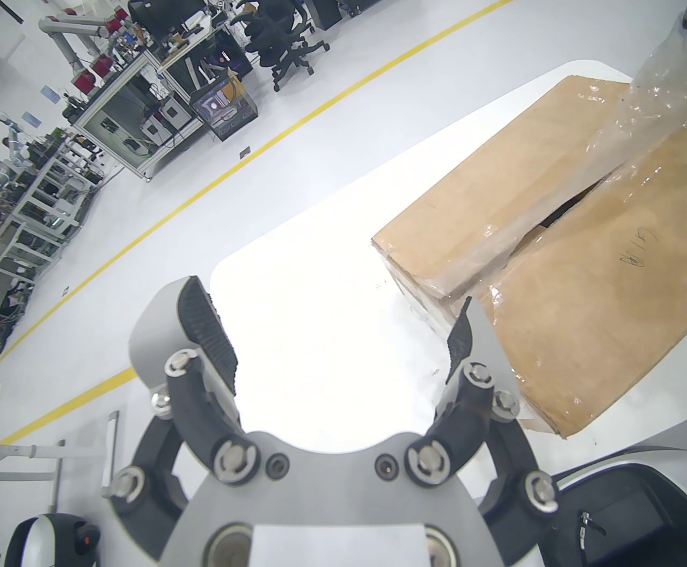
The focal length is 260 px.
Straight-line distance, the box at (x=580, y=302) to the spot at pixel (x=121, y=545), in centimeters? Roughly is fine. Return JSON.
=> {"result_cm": 203}
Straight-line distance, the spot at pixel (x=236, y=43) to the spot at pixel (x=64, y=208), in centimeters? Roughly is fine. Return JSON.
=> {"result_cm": 338}
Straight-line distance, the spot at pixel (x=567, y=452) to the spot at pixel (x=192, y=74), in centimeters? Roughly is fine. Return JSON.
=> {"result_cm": 343}
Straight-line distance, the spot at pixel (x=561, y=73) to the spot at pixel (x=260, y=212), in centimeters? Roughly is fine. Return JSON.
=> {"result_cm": 161}
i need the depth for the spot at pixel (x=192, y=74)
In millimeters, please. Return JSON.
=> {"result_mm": 2320}
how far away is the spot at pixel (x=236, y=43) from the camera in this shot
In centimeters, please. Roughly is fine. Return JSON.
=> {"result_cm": 306}
